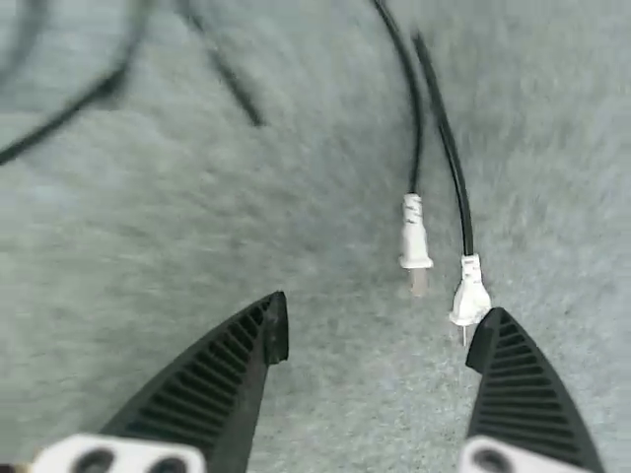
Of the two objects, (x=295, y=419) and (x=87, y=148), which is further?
(x=295, y=419)

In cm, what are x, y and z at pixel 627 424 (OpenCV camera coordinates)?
(21.6, 13.0, 30.3)

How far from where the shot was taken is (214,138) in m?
0.21

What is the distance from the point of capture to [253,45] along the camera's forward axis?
0.21 metres

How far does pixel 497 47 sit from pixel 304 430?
0.23 meters

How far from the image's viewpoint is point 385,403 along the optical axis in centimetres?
26.3

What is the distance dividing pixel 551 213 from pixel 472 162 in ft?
0.19

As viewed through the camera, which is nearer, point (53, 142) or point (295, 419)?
point (53, 142)

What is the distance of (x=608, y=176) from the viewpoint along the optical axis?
0.26 meters

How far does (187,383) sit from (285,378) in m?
0.16

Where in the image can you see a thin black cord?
[414,246]

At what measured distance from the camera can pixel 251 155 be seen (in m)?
0.22

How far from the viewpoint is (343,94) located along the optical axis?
0.22 m

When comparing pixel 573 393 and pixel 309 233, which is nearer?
pixel 309 233

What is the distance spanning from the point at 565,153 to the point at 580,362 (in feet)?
0.43

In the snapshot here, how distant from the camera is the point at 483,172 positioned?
0.24m

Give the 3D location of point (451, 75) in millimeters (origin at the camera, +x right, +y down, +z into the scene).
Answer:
(72, -81, 231)

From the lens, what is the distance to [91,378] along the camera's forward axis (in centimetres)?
22.7
